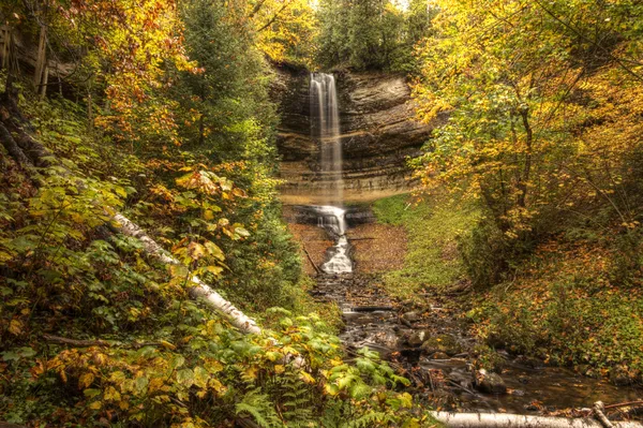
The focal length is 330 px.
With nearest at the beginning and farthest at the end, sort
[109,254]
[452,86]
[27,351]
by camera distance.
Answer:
[27,351]
[109,254]
[452,86]

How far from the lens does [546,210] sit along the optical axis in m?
9.87

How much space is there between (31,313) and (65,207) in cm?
95

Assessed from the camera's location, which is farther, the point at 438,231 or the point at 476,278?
the point at 438,231

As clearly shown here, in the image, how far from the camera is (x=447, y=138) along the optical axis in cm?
875

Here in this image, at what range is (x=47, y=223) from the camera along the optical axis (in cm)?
291

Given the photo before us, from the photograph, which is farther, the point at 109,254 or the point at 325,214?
the point at 325,214

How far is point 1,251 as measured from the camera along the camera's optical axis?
8.70 feet

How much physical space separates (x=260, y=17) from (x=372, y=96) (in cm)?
1210

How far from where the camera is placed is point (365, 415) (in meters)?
2.38

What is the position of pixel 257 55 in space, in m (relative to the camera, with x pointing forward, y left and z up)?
(14.68, 2.88, 7.15)

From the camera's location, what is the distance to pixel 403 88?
25.9 meters

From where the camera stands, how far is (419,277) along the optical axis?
14148mm

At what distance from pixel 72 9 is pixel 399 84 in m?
25.3

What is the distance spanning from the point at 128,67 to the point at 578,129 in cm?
1090

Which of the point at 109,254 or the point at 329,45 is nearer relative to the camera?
the point at 109,254

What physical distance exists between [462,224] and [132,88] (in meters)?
15.8

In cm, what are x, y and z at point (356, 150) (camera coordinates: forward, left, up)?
(2728, -292, 530)

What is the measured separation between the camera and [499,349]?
743cm

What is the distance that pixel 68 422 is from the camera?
2299 mm

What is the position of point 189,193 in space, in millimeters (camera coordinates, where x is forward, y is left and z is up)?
(2551, 1037, 160)

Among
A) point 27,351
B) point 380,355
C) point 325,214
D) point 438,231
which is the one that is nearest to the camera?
point 27,351

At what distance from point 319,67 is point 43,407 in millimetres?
31624
